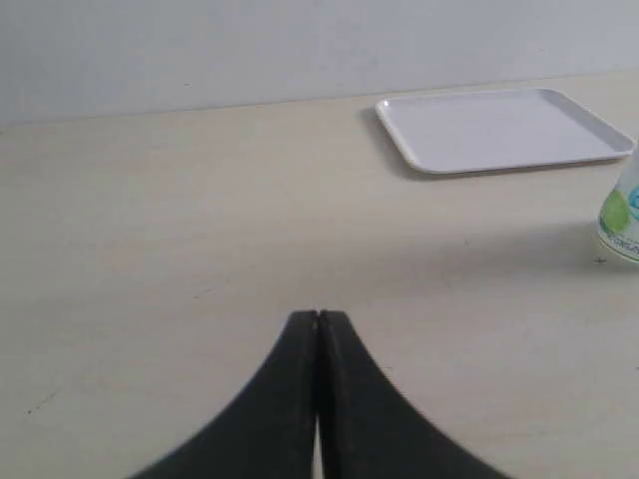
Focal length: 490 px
### checking depth order, the tray at pixel <500, 130> or the bottle at pixel <621, 215> nearer the camera?
the bottle

### How far is the point at <401, 367> from me, looking through this camera?
about 0.319 metres

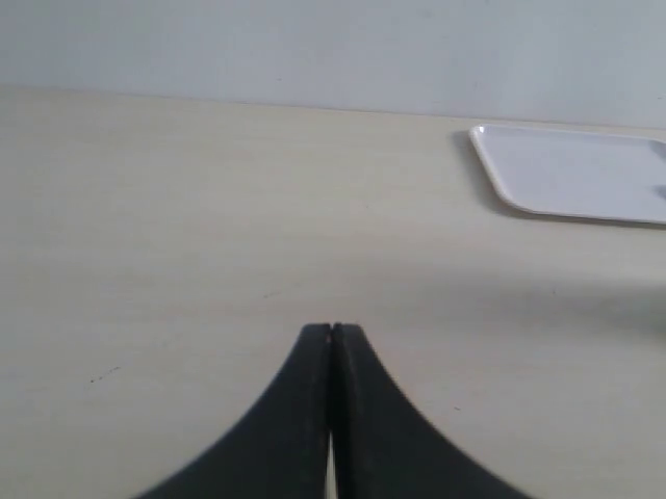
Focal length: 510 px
### checking depth order, the point at <574, 132> or the point at <241, 436> nearer the camera?
the point at <241, 436>

### How far is the tray at pixel <582, 172> from me, looking through this camera?
about 0.581 metres

